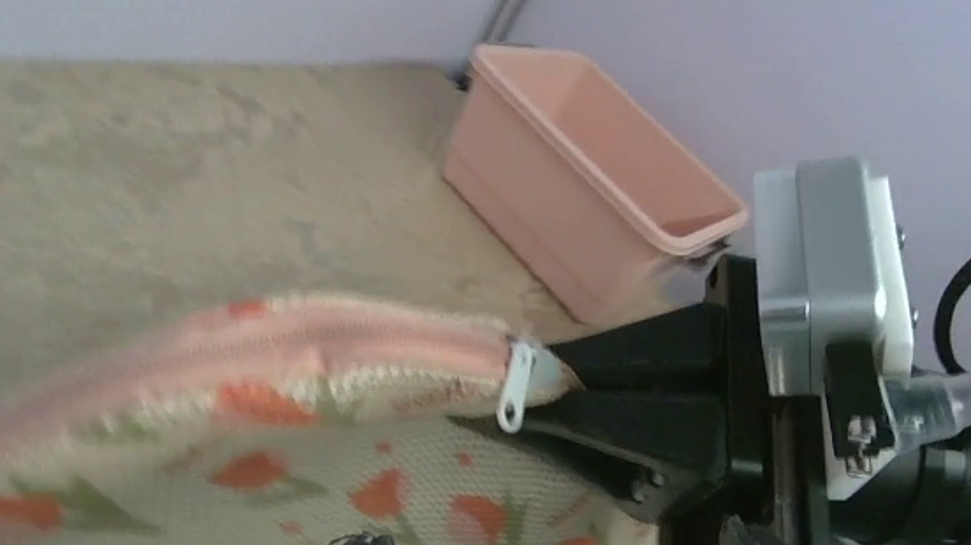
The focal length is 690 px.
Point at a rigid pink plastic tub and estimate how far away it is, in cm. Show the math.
Location: (569, 171)
Edge pixels: (473, 74), (669, 269)
Size in pixels = √((669 - 473)² + (269 - 74)²) = 276 px
Physical size ≈ 26.5 cm
Distance from the camera = focal length · physical size / size in pixels = 690 · 26.5 / 276 = 66.2 cm
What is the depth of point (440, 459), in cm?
22.0
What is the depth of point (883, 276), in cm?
13.2
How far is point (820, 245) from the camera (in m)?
0.138
